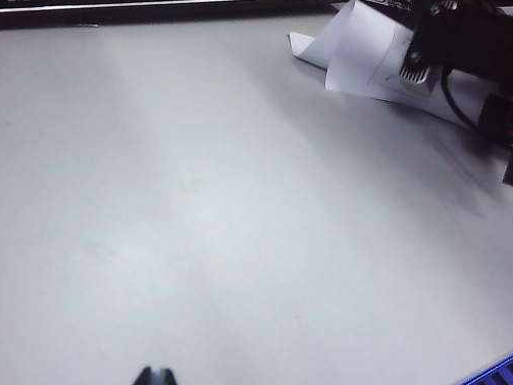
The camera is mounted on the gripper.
range to the paper seen at x=360, y=48 from gripper tips (centimetres) = 35
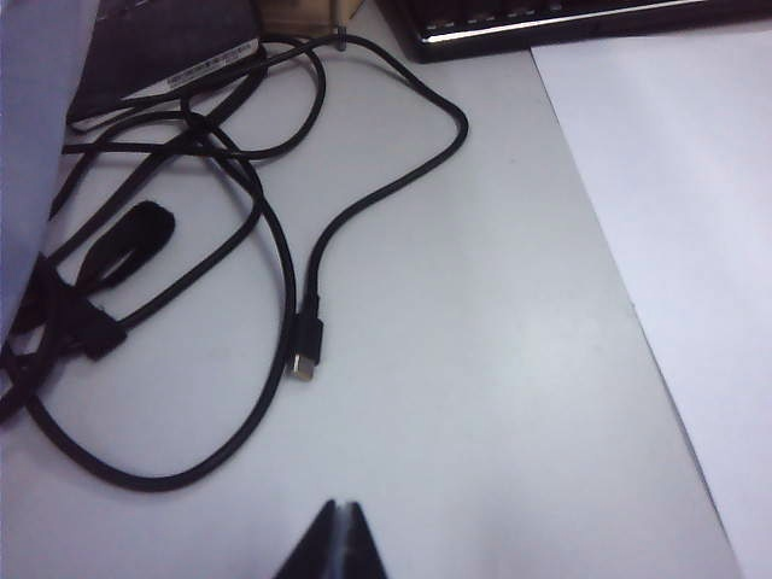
range to the paper seen at x=666, y=115 from gripper tips (centimetres) = 27
